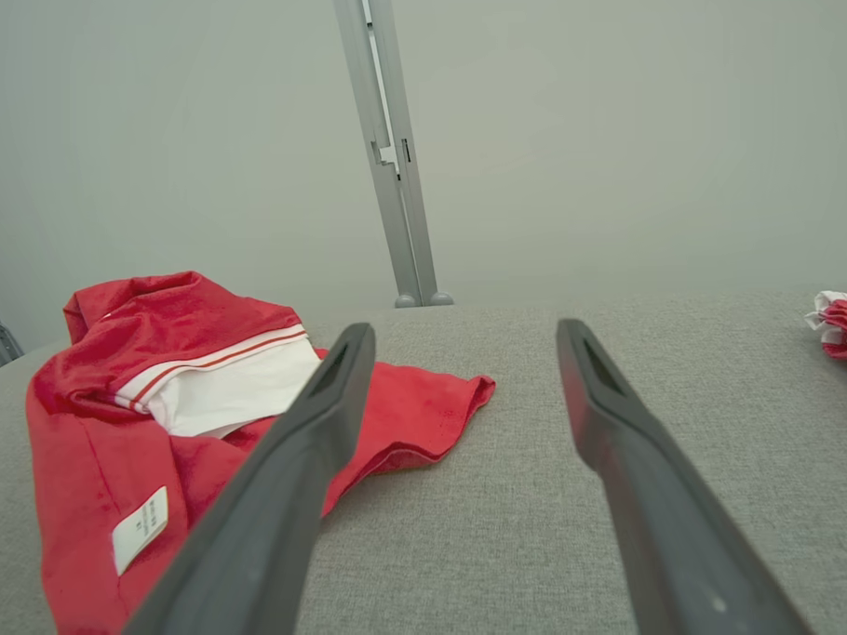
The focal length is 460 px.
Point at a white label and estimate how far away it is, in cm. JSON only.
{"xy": [144, 524], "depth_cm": 20.9}
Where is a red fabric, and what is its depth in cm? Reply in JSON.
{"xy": [153, 320], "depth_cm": 36.0}
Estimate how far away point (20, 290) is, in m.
0.980
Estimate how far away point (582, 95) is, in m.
0.629
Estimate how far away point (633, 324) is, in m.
0.387
